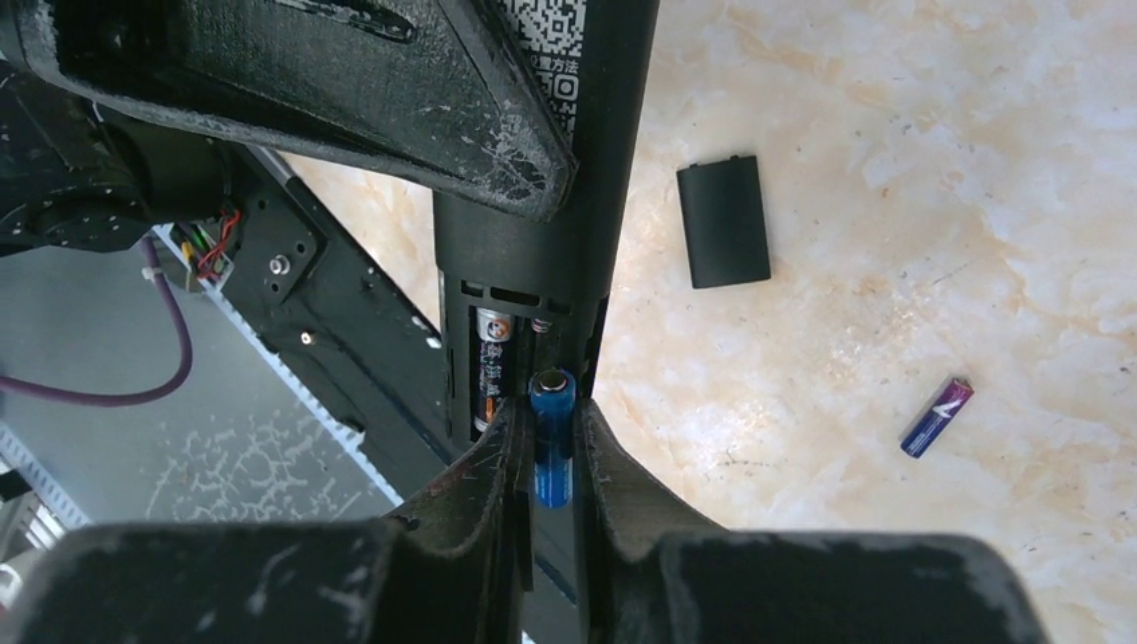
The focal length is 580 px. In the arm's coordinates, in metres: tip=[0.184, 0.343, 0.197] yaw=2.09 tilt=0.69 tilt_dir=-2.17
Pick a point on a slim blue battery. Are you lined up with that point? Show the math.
Slim blue battery: pixel (551, 464)
Where the gripper would land if lowered vertically: (673, 283)
Offset right in the picture ~ 0.006 m (measured in the arm's xy plane; from this camera angle, the point appears left of the landing spot)
Offset up in the picture ~ -0.007 m
Picture right, in the arm's axes = (cos(yaw), sin(yaw)) = (cos(2.09), sin(2.09)) = (-0.496, 0.868)
Picture up, in the arm's axes = (-sin(yaw), cos(yaw)) = (-0.868, -0.496)
Move = offset right * picture right + offset up * picture up = 0.006 * (-0.496, 0.868) + (-0.007) * (-0.868, -0.496) = (0.003, 0.009) m
Goal = tip + move = (0.184, 0.343) + (0.003, 0.009) = (0.187, 0.352) m
Length of the move = sqrt(0.003**2 + 0.009**2) = 0.009 m
Lined up (within 0.02 m)? 0.009 < 0.02, so yes
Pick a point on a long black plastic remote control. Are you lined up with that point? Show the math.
Long black plastic remote control: pixel (530, 248)
Where the gripper would land if lowered vertically: (673, 283)
Offset right in the picture ~ 0.004 m
Offset up in the picture ~ 0.043 m
Picture right, in the arm's axes = (cos(yaw), sin(yaw)) = (cos(2.09), sin(2.09)) = (-0.496, 0.868)
Picture up, in the arm's axes = (-sin(yaw), cos(yaw)) = (-0.868, -0.496)
Move = offset right * picture right + offset up * picture up = 0.004 * (-0.496, 0.868) + 0.043 * (-0.868, -0.496) = (-0.039, -0.018) m
Goal = tip + move = (0.184, 0.343) + (-0.039, -0.018) = (0.145, 0.325) m
Length of the move = sqrt((-0.039)**2 + (-0.018)**2) = 0.043 m
Lined up (within 0.02 m)? 0.043 >= 0.02, so no
